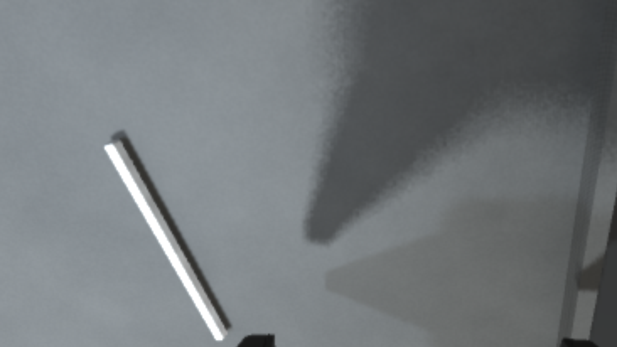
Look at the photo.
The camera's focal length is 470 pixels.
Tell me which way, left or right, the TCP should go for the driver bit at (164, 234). Left
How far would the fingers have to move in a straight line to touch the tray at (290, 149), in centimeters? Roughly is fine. 5 cm
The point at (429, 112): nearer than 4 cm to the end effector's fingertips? No
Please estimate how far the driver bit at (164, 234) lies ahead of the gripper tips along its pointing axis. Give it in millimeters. 19 mm
